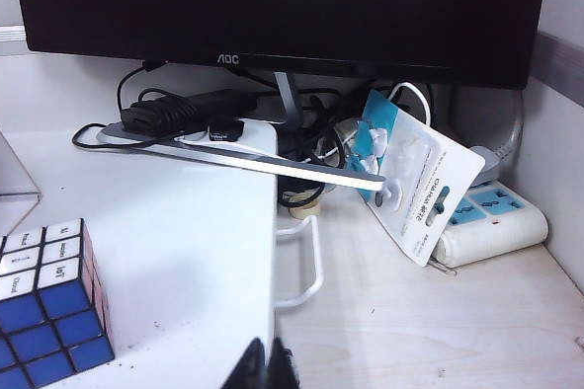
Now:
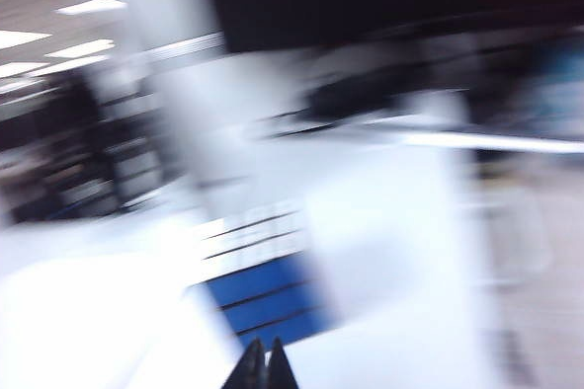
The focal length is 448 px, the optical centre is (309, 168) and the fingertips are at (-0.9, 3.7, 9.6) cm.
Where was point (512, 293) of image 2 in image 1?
[291, 314]
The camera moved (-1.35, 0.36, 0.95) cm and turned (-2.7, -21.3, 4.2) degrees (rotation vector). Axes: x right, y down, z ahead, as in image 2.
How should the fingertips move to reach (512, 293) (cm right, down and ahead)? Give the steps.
Match in image 1: (291, 314)
Lens distortion: small, but the shift is too small to rely on once the turn is undone
Depth ≈ 30.3 cm
Right of the camera = (x - centre x) × depth / focal length = (512 - 309) × 30.3 / 448 = 13.7 cm
Down from the camera = (y - centre y) × depth / focal length = (293 - 168) × 30.3 / 448 = 8.5 cm
Offset = (right, down, depth) - fingertips = (13.7, 8.5, 30.3) - (-0.9, 3.7, 9.6) = (14.6, 4.8, 20.7) cm
Would the fingertips close on that exact spot? no
